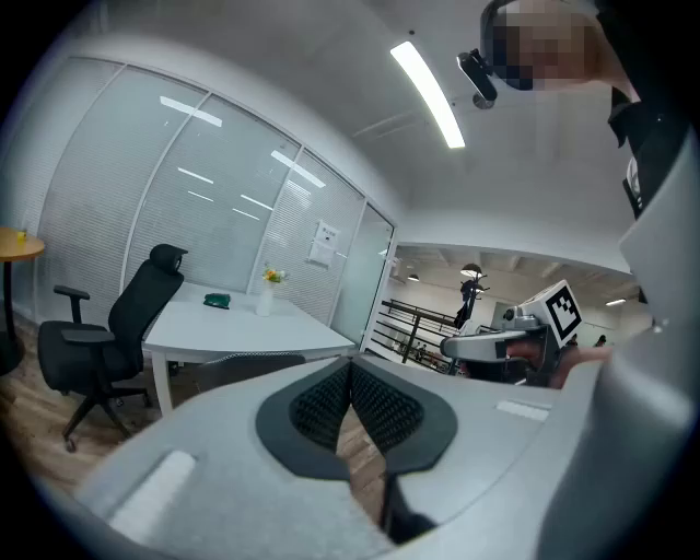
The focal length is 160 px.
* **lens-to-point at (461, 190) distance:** 2.34m.
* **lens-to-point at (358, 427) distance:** 1.05m.
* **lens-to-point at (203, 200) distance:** 1.02m.
